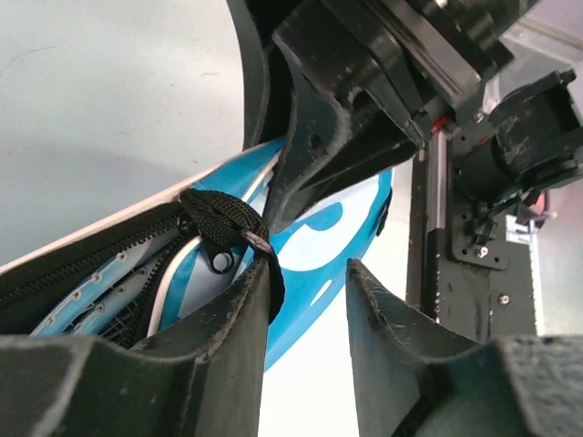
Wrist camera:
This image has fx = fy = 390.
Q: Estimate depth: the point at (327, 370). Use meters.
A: 0.334 m.
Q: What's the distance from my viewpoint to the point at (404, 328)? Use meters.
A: 0.081 m.
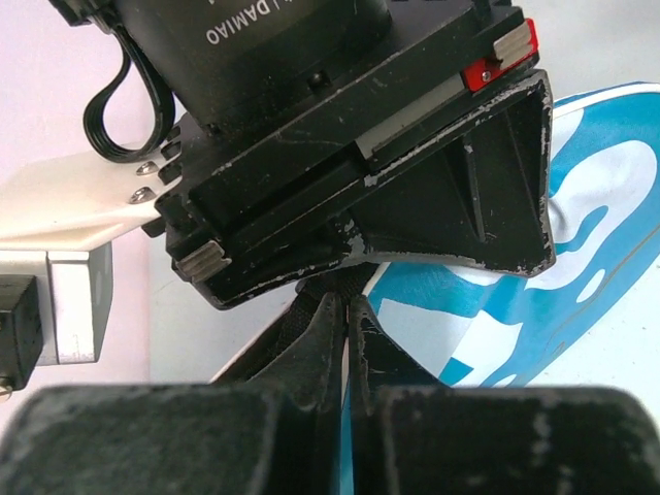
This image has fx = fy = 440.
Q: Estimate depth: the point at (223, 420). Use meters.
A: 0.033 m.
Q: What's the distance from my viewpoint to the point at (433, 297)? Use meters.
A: 0.168 m.
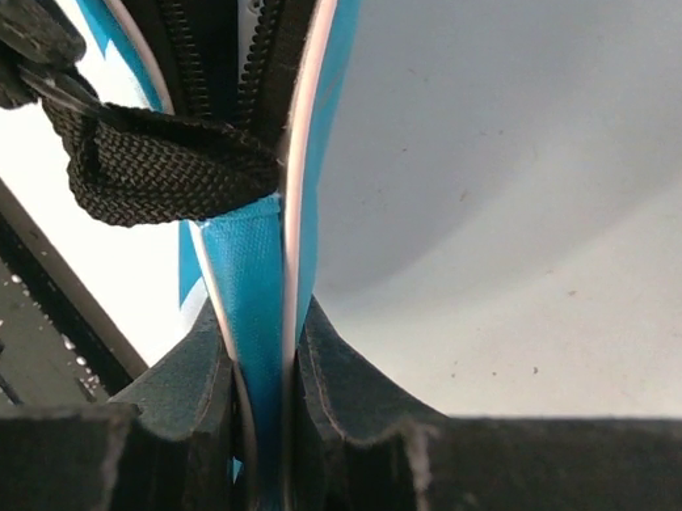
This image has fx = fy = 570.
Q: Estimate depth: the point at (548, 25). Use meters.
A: 0.287 m.
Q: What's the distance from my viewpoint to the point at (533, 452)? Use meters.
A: 0.034 m.
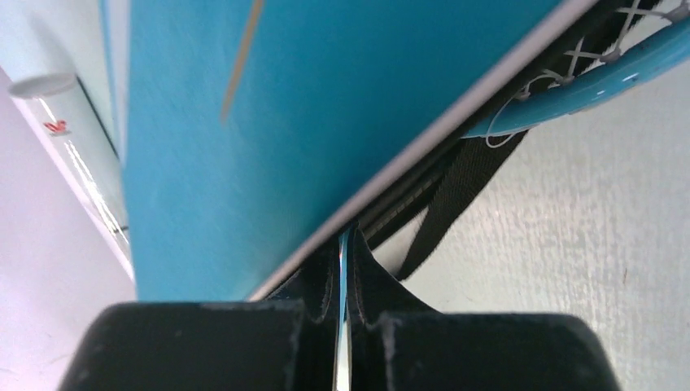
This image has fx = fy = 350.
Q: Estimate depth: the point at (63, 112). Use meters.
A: 0.398 m.
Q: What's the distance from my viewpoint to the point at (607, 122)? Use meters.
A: 0.135 m.
